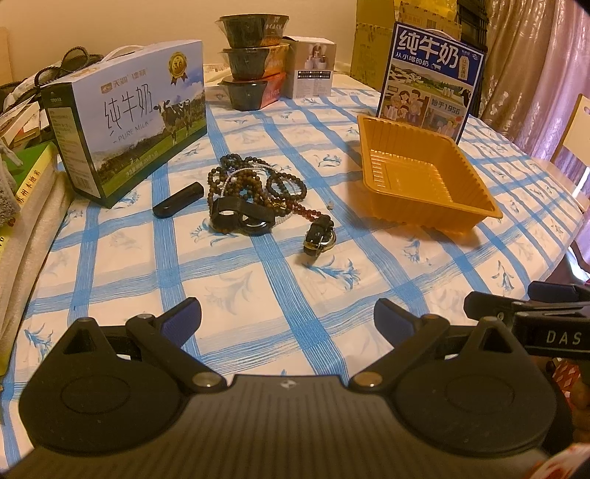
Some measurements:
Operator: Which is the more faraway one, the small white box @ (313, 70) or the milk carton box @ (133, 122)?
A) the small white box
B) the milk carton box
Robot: A
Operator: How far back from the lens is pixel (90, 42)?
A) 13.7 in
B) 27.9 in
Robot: B
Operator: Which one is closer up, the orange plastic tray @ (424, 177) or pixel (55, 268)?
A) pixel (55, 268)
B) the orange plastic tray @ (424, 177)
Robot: A
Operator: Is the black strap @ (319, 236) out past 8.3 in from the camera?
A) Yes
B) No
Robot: A
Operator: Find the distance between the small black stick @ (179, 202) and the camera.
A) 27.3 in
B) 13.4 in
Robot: B
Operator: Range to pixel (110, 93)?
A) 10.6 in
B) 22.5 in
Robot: A
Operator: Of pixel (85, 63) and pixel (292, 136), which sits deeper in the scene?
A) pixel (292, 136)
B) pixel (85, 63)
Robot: B
